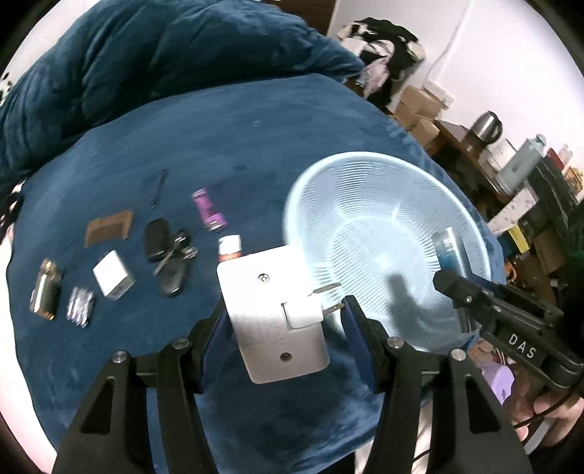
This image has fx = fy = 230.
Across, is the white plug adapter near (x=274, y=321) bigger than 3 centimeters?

yep

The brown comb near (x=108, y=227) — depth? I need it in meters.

0.260 meters

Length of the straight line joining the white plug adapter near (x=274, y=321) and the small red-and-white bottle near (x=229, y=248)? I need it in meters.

0.180 meters

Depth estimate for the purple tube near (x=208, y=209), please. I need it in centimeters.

28.8 centimeters

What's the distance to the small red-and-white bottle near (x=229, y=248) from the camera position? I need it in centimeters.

26.2 centimeters

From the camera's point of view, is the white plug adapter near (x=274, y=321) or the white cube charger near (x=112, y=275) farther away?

the white cube charger

